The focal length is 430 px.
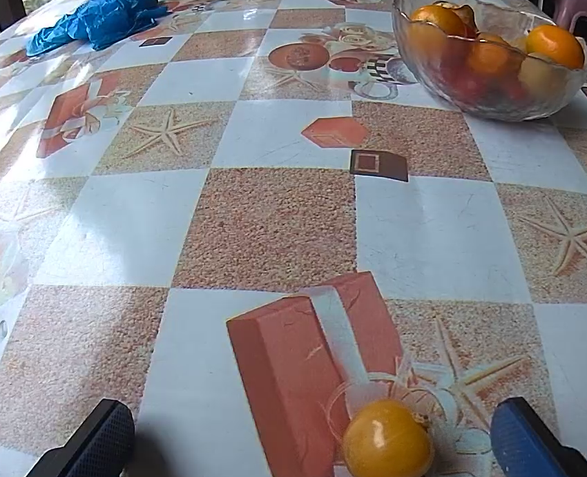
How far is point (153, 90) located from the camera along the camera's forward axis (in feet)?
0.830

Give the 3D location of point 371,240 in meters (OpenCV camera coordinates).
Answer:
(0.029, 0.001, 0.155)

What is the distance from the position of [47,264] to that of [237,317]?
0.288 feet

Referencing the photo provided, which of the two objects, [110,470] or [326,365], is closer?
[110,470]

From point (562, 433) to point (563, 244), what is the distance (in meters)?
0.082

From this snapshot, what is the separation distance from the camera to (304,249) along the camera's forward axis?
0.153 m

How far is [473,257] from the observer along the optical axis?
14.7 centimetres

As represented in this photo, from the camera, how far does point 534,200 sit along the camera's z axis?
16.9 cm

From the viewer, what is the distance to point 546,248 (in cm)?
14.9

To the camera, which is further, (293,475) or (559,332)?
(559,332)

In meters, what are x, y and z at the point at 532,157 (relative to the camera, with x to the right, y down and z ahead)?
(0.122, -0.045, 0.193)

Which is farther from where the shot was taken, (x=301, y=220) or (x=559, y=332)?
(x=301, y=220)

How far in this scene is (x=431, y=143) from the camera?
0.198 m

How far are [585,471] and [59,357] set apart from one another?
0.504 feet

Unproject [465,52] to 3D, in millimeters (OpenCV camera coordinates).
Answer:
(81, -93, 181)

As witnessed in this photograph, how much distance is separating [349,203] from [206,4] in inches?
14.05

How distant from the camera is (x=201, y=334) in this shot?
130mm

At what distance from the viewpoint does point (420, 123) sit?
0.698 feet

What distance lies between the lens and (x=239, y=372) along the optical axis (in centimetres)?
12.0

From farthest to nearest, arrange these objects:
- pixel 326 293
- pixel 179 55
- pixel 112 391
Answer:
pixel 179 55, pixel 326 293, pixel 112 391

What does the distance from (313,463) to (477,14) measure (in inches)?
11.46

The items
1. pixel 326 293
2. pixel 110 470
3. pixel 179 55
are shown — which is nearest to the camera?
pixel 110 470

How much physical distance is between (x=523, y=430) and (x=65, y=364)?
0.138 metres
